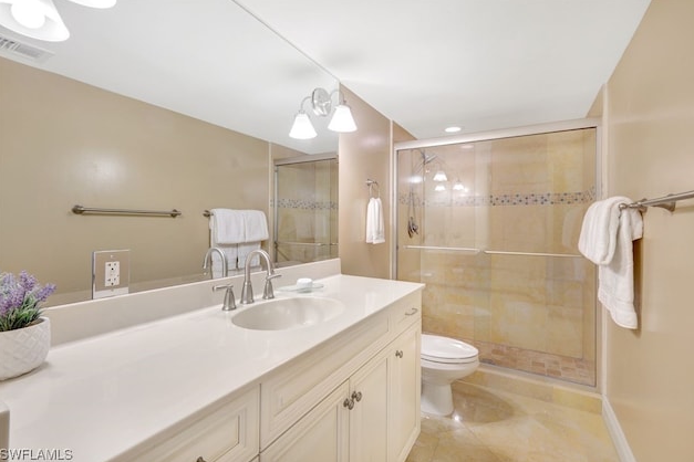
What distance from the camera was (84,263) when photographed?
0.89 m

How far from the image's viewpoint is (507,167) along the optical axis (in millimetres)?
2794

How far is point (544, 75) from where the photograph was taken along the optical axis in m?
1.79

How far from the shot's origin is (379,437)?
1.22m

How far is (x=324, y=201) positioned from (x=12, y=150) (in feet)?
4.32

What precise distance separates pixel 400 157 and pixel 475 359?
1.75m

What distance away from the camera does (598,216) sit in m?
1.35

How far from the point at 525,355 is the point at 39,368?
3.06 metres

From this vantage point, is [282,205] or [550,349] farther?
[550,349]

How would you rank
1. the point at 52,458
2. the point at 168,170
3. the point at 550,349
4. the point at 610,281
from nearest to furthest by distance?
the point at 52,458
the point at 168,170
the point at 610,281
the point at 550,349

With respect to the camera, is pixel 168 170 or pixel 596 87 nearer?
pixel 168 170

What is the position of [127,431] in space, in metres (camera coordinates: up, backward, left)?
(-0.32, -0.49, 0.35)

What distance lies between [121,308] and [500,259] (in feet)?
9.24

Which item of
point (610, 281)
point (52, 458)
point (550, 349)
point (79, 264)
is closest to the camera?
point (52, 458)

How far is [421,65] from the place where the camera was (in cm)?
171

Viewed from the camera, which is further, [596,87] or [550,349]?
[550,349]

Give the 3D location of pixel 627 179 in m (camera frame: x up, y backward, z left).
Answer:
(0.26, -1.54, -1.43)

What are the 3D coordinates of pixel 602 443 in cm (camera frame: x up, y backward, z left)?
(-121, -171, -145)

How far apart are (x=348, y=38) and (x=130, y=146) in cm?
110

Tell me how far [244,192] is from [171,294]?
51cm

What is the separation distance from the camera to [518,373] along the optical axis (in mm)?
2316

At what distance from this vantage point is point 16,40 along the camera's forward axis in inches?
30.1

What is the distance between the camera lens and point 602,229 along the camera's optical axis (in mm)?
1295
